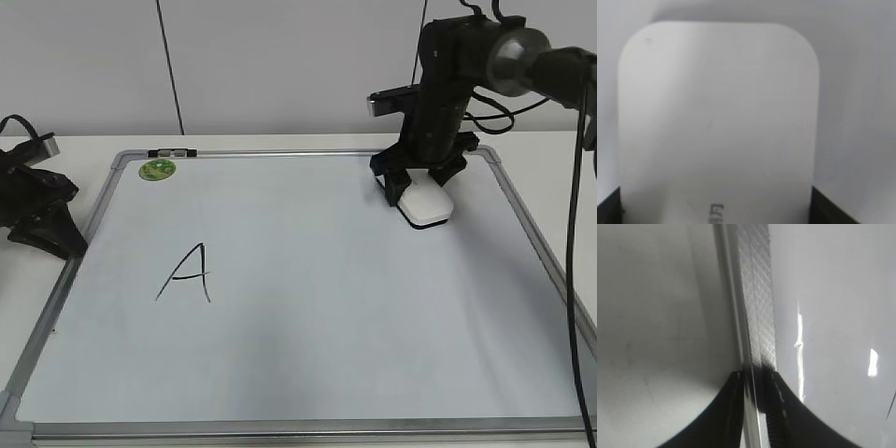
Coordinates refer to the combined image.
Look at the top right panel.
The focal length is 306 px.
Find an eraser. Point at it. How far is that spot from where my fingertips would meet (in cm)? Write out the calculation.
Where the fingertips would meet: at (713, 203), depth ~ 12.1 cm
Eraser: at (715, 112), depth ~ 9.8 cm
Forward = object depth - fingertip depth = 9.8 - 12.1 = -2.3 cm
Right of the fingertips ~ 0.1 cm
Down from the fingertips ~ -3.4 cm
Distance = sqrt(forward**2 + right**2 + down**2) = sqrt((-2.3)**2 + 0.1**2 + (-3.4)**2) = 4.1 cm
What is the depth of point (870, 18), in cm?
12.5
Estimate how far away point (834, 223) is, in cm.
8.7
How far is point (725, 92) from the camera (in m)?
0.10
